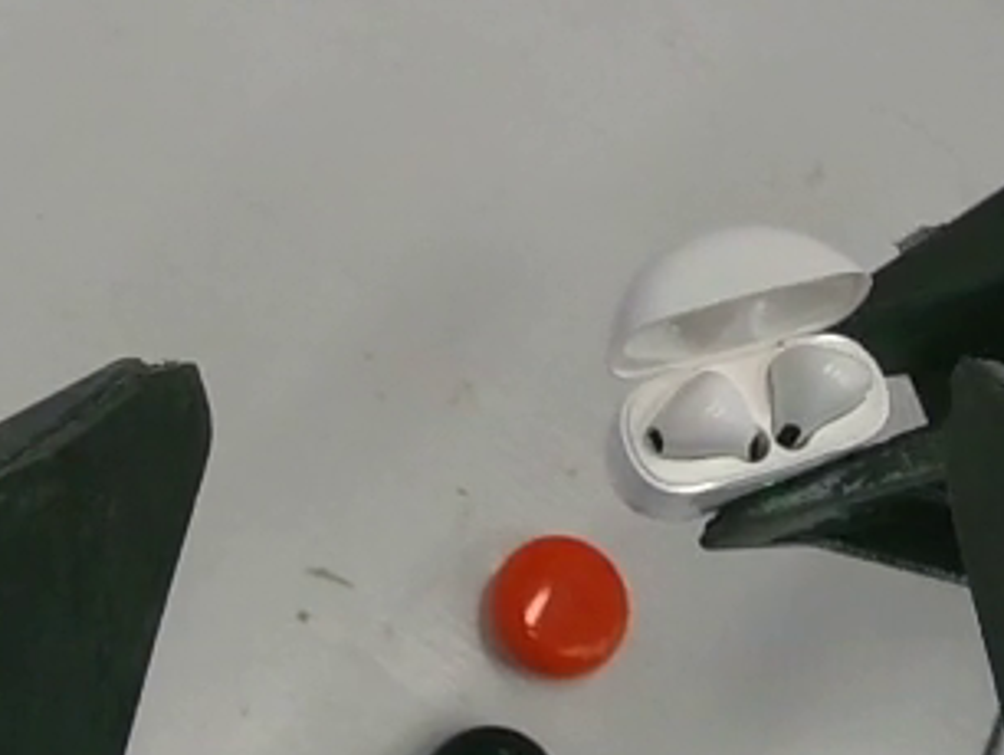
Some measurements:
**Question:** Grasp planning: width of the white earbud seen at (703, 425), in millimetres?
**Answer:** 16 millimetres.

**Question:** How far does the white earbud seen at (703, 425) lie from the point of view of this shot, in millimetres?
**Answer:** 205 millimetres.

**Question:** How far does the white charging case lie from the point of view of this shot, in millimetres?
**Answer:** 205 millimetres.

